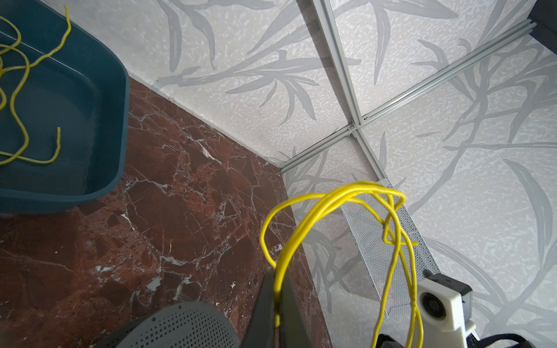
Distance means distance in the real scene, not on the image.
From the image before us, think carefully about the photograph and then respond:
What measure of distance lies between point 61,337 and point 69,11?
44.7 cm

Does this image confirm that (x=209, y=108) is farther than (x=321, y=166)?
No

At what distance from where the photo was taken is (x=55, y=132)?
25.0cm

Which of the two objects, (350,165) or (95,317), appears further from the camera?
(350,165)

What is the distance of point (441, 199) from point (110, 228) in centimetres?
85.0

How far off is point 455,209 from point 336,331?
1.814ft

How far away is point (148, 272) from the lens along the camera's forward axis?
27.7 cm

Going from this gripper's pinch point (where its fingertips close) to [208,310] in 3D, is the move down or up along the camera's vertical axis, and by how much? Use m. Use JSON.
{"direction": "down", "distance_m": 0.117}

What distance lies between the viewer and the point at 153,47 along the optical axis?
404 mm

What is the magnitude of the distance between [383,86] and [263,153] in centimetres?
50.9

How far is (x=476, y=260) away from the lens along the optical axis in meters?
0.565

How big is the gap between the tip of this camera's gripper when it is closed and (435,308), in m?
0.192

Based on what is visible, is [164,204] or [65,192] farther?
[164,204]

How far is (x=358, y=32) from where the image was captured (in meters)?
0.507

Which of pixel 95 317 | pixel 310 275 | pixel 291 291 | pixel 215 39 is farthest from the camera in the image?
pixel 310 275

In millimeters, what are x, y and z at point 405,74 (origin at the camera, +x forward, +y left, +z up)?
(679, -443, 322)

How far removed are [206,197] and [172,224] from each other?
0.104 m

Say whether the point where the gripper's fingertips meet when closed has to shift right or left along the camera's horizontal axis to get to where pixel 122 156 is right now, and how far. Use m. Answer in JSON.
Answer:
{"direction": "left", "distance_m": 0.194}

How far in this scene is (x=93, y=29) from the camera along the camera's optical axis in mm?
354

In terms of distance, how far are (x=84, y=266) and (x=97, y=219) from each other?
0.055 m

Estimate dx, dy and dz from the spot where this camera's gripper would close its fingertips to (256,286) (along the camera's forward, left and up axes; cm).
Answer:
(35.3, 4.9, -19.0)

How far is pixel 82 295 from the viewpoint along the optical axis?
213 mm

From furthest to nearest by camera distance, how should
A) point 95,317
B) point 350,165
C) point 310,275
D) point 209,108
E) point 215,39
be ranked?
point 350,165 > point 310,275 > point 209,108 > point 215,39 > point 95,317

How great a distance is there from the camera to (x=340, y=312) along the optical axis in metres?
0.703

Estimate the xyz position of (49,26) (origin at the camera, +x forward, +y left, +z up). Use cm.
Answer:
(26.0, 30.3, 18.3)

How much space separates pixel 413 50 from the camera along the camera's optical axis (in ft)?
1.979

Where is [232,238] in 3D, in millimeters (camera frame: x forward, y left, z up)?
(446, 103, -140)
